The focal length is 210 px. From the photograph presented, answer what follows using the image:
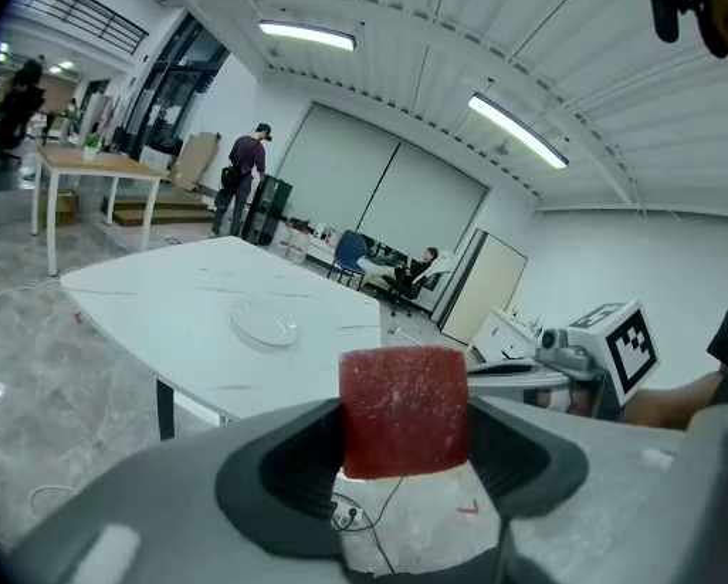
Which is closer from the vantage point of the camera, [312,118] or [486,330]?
[486,330]

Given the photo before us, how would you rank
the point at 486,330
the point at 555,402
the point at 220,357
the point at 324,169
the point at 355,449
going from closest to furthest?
the point at 355,449 < the point at 555,402 < the point at 220,357 < the point at 486,330 < the point at 324,169

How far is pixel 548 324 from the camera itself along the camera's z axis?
81.44 inches

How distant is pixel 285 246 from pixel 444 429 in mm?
3554

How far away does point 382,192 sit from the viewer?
352.2 centimetres

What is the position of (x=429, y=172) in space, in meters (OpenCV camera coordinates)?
(1.073, -2.084, 3.303)

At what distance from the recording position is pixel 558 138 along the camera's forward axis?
142.5 centimetres

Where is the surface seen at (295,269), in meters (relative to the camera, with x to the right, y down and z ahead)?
(-0.280, -0.092, 0.875)

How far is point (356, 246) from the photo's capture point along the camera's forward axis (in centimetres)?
294.9

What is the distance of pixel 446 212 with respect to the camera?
3.452 m

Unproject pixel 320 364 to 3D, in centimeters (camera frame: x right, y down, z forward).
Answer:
(-9.2, 14.6, 42.7)

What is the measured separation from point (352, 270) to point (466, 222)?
229.7 centimetres

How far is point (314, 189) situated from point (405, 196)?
1610mm

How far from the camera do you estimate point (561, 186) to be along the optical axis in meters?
2.164

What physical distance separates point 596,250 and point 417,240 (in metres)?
2.739

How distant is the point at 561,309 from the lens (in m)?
1.964

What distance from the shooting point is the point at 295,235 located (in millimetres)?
3281

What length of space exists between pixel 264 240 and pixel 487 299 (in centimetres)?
373.6

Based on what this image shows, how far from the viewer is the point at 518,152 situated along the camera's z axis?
85.55 inches

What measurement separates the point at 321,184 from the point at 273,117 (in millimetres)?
1607

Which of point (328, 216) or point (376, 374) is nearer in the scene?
point (376, 374)

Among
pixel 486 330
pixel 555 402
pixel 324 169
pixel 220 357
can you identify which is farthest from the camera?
pixel 324 169

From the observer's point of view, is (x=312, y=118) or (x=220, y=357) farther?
(x=312, y=118)
